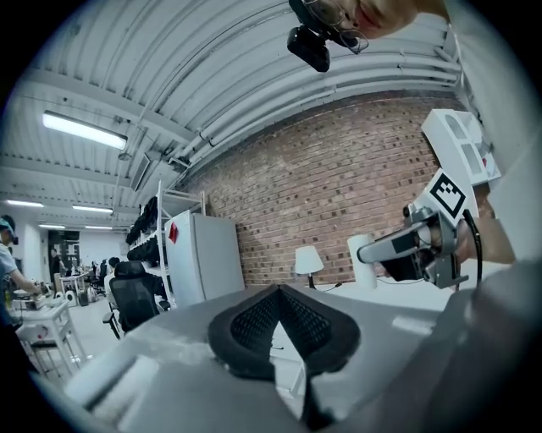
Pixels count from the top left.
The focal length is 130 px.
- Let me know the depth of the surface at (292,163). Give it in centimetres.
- 118 cm
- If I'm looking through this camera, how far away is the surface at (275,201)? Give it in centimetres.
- 124 cm
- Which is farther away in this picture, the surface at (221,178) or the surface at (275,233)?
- the surface at (221,178)
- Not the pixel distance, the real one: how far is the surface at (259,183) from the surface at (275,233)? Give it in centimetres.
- 56 cm
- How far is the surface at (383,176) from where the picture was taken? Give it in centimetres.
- 82 cm
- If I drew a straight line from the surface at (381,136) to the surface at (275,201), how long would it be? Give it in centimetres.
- 117 cm
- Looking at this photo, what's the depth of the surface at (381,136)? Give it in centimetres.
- 81 cm
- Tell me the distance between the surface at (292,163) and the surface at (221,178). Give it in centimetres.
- 100 cm
